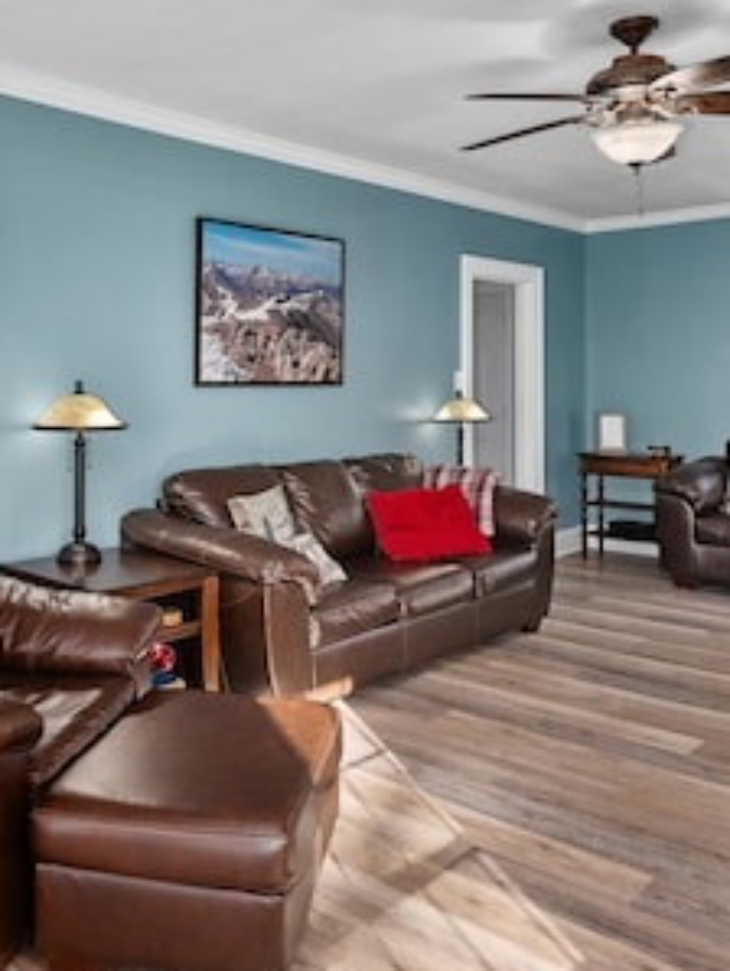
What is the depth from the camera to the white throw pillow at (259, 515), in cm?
445.3
